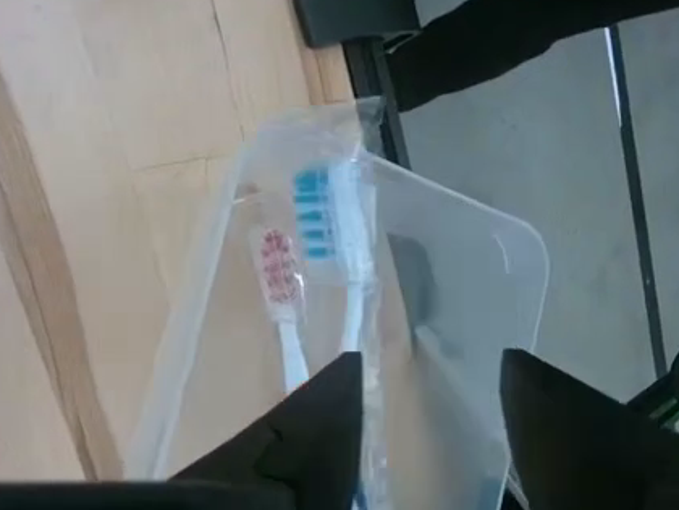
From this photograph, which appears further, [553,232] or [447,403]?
[553,232]

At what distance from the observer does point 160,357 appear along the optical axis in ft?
0.64

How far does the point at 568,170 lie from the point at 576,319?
40.6 cm

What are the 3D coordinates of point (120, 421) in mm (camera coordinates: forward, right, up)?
(189, -76, -59)

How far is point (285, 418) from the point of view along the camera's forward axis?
0.07 metres

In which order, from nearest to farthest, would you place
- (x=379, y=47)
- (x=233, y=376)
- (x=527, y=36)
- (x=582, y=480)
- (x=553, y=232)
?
(x=582, y=480) → (x=233, y=376) → (x=379, y=47) → (x=527, y=36) → (x=553, y=232)

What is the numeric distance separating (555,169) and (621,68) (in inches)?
16.58

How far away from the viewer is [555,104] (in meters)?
1.33

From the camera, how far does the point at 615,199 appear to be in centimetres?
144.8

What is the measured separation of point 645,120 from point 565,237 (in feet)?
1.66

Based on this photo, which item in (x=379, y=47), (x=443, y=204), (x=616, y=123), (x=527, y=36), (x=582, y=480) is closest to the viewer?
(x=582, y=480)

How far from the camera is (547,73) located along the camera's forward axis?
1.32 metres

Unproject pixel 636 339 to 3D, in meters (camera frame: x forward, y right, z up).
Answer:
(1.514, 0.910, -0.257)

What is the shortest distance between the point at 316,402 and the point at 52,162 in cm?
14.6

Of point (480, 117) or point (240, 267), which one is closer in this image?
point (240, 267)

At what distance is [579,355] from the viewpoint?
1.40 metres

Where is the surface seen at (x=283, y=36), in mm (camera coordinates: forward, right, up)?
(219, -22, 89)

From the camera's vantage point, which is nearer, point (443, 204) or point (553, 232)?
point (443, 204)

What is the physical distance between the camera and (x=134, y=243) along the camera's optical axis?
192mm

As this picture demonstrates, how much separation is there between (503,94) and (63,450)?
125.0cm

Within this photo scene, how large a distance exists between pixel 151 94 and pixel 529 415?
170 millimetres

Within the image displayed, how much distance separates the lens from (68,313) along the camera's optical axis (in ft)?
0.60

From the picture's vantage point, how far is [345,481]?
0.08m
